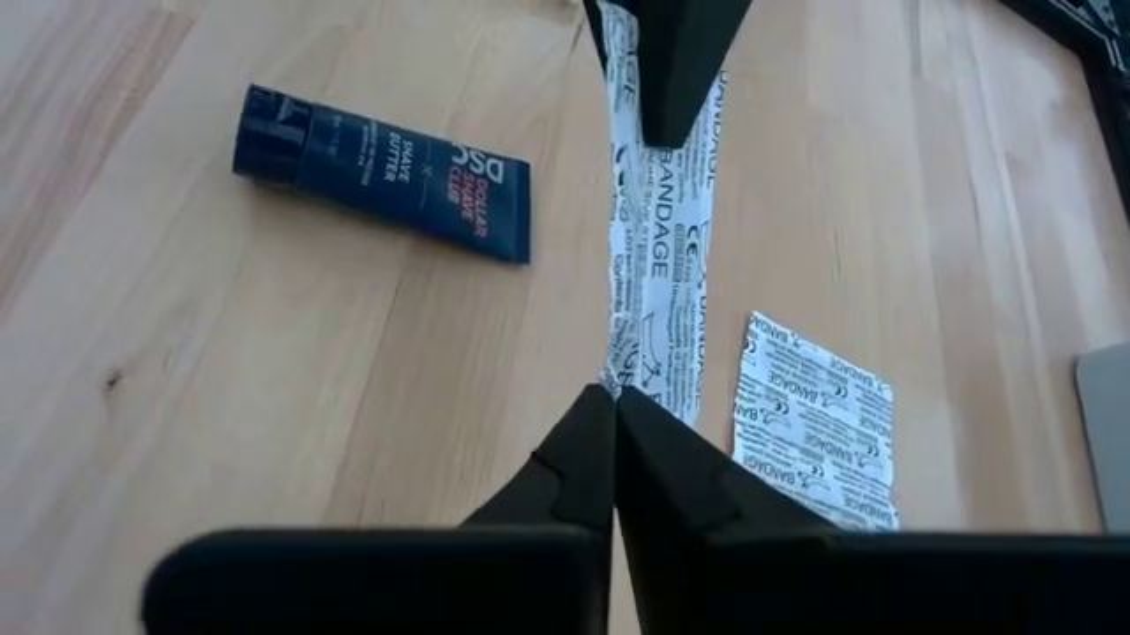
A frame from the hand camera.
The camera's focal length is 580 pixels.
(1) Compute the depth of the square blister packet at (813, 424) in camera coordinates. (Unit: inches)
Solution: approx. 10 inches
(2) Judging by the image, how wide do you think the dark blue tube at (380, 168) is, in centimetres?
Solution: approx. 3 centimetres
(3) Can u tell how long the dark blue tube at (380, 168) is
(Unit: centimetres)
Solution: approx. 10 centimetres
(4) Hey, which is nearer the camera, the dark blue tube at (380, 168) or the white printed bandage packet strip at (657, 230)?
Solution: the white printed bandage packet strip
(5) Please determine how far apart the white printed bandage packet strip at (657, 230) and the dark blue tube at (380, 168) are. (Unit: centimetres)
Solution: approx. 11 centimetres
